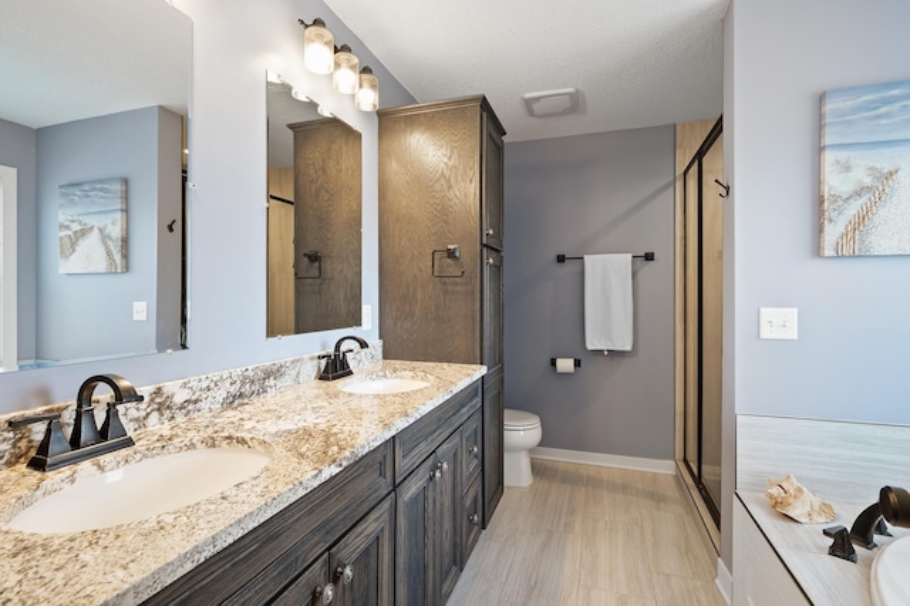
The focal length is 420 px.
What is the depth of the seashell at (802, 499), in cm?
139.8
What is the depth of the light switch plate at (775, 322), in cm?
162.9
